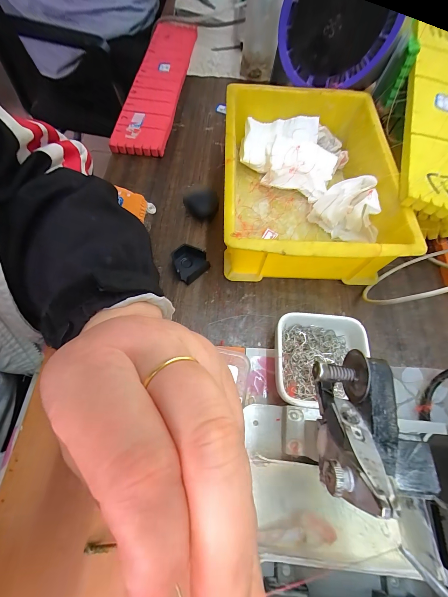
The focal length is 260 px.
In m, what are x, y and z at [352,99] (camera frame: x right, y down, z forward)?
(0.161, -0.249, 0.322)

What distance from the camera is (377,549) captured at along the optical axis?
0.565 feet

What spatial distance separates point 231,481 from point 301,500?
166 mm

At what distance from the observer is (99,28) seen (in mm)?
593

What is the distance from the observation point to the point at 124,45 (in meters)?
0.55

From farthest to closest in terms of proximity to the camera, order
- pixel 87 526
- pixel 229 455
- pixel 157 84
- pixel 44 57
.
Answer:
pixel 44 57 > pixel 157 84 > pixel 87 526 > pixel 229 455

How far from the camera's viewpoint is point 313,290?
11.29 inches

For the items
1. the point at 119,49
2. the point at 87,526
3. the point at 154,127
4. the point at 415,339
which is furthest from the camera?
the point at 119,49

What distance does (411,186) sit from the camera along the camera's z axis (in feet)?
0.79

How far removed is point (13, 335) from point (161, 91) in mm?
407

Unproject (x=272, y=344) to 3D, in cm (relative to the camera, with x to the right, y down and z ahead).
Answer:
(4.9, 4.6, 26.0)

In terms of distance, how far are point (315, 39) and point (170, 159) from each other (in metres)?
0.25

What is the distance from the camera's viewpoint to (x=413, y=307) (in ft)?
0.93

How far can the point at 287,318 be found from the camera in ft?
0.79

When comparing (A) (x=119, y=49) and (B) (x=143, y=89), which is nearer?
(B) (x=143, y=89)

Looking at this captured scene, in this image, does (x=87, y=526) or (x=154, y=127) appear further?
(x=154, y=127)

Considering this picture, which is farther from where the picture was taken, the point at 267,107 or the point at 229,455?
the point at 267,107

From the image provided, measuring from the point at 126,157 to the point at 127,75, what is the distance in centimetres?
39.8

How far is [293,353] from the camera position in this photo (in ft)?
0.79

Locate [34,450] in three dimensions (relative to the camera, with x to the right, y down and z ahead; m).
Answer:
(-0.156, 0.125, 0.211)

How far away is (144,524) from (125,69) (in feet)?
2.63

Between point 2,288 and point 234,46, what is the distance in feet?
1.99

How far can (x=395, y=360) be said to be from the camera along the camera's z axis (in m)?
0.26
